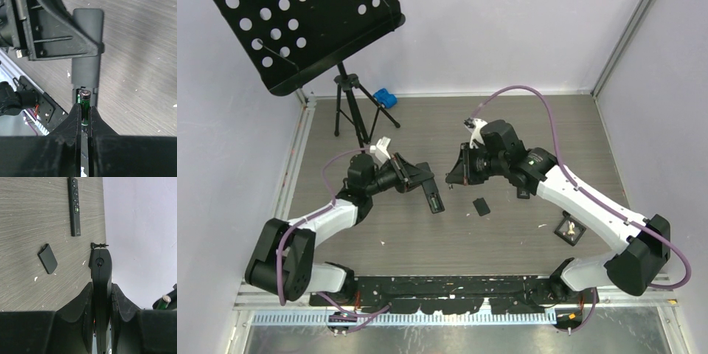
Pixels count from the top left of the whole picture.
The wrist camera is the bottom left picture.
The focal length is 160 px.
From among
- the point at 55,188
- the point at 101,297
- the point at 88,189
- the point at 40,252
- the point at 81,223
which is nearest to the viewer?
the point at 101,297

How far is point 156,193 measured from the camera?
2.159ft

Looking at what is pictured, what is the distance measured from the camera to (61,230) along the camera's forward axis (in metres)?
0.396

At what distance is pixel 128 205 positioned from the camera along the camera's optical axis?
711 mm

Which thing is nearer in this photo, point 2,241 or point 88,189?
point 2,241

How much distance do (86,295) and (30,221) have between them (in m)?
0.239

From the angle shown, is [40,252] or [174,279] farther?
[174,279]

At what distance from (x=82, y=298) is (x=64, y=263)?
0.319m

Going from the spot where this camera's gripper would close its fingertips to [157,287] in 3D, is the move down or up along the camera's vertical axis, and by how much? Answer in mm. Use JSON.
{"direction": "down", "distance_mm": 97}

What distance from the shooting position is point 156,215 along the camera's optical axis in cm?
68.7

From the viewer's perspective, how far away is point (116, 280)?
85.6 centimetres

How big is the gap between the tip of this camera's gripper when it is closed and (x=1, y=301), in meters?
0.175

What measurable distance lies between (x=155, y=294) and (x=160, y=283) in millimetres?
70

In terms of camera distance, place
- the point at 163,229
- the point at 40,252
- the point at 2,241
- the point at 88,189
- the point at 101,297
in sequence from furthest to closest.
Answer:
the point at 163,229
the point at 88,189
the point at 40,252
the point at 2,241
the point at 101,297

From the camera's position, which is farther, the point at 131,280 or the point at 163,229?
the point at 131,280

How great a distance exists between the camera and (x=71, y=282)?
0.451m

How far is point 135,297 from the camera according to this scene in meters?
0.854

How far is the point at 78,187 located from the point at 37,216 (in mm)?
219

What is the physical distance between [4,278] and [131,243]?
627mm

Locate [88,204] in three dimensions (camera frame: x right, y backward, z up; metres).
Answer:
(-0.001, -0.547, 0.209)

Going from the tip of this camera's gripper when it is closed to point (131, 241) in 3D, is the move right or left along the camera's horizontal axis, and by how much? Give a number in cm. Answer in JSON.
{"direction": "right", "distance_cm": 20.0}

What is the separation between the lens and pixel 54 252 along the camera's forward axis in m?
0.374

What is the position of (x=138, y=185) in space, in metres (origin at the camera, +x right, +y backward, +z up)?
(0.217, -0.672, 0.347)

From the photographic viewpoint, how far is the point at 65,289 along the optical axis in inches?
16.67

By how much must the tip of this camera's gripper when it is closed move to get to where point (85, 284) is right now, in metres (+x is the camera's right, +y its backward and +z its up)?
(-0.020, -0.397, -0.045)

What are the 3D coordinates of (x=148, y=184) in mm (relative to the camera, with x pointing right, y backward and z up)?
(258, -657, 347)

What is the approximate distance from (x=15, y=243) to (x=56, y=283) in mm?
145
